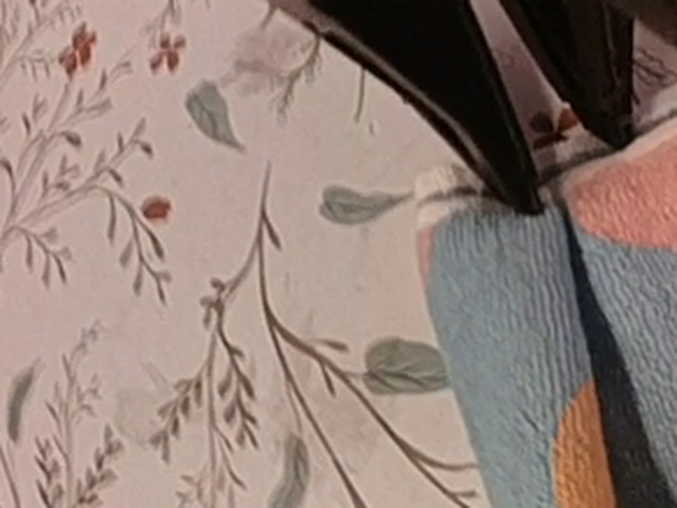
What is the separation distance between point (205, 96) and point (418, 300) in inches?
3.85

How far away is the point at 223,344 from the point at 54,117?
117 mm

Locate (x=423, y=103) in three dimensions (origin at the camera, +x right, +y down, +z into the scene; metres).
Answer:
(0.015, -0.028, 0.144)

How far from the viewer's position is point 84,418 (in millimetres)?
227

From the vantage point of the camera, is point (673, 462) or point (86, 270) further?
point (86, 270)

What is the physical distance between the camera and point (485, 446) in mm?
160

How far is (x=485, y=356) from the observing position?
16.2 cm

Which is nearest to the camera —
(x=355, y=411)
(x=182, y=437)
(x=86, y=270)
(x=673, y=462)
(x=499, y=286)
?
(x=673, y=462)

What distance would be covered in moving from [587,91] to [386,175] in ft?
0.19

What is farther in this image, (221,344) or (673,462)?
(221,344)

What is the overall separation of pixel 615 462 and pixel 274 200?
11.5 centimetres

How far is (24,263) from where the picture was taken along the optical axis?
0.26 metres

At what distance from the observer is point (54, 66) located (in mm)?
278

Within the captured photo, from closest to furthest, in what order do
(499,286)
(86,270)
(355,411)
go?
(499,286)
(355,411)
(86,270)

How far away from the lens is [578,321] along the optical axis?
0.16 m

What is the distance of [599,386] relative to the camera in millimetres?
153

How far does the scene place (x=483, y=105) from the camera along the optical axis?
0.459 feet

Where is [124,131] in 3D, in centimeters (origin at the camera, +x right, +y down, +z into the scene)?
(-7.0, -4.0, 25.0)

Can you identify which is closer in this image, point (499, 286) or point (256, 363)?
point (499, 286)

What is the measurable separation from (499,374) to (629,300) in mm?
31

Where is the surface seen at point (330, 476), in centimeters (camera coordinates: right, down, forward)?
(-0.3, 5.4, 18.8)

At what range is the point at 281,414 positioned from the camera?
19.8cm
